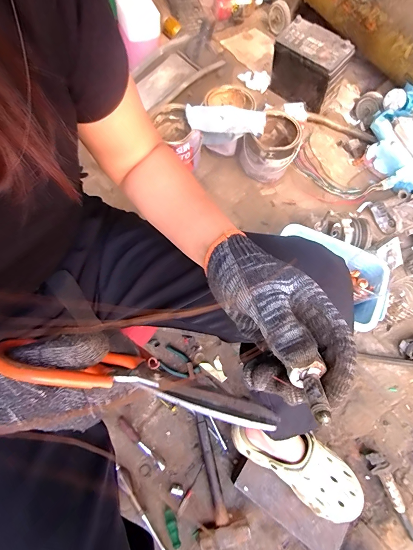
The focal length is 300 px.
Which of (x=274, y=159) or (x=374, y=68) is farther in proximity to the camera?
(x=374, y=68)

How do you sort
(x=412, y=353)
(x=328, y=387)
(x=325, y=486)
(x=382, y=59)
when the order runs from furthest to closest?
(x=382, y=59) > (x=412, y=353) > (x=325, y=486) > (x=328, y=387)

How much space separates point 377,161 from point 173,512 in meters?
1.107

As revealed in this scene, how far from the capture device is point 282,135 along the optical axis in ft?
3.190

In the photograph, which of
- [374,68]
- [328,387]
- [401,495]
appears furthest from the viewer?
[374,68]

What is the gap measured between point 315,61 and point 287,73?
0.124 meters

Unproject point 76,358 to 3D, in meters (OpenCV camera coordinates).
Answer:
(-0.084, 0.054, 0.193)

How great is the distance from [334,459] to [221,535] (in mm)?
264

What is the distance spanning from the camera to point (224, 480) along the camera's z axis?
0.641 m

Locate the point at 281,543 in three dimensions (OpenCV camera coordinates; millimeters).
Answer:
(151, 540, 601)

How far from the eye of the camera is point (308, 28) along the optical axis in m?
0.960

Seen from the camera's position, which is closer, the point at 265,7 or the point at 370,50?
the point at 370,50

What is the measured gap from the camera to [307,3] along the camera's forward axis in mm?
1177

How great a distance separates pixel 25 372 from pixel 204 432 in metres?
0.561

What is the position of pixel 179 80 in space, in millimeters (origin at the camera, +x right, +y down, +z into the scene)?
(-89, -631, 970)

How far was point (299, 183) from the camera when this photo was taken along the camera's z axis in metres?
0.984

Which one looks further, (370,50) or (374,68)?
(374,68)

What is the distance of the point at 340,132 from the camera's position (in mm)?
1052

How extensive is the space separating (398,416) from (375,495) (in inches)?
7.09

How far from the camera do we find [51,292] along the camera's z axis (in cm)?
38.2

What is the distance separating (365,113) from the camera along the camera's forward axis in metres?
1.091

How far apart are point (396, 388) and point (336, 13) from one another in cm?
122.4

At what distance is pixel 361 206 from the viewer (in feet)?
3.136
